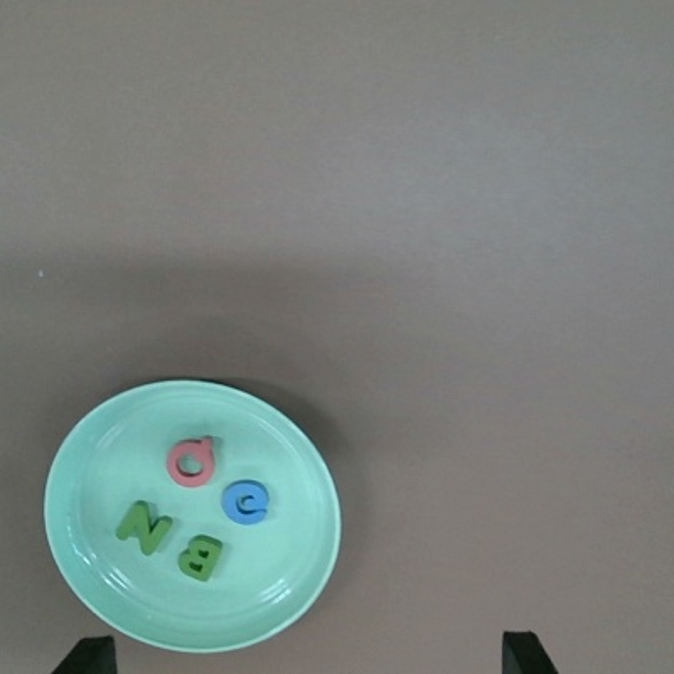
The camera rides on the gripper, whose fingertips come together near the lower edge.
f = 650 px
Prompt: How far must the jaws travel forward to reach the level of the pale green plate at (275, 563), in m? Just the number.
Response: 0.294

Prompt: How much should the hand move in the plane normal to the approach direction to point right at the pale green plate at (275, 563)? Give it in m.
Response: left by 0.041, down by 0.086

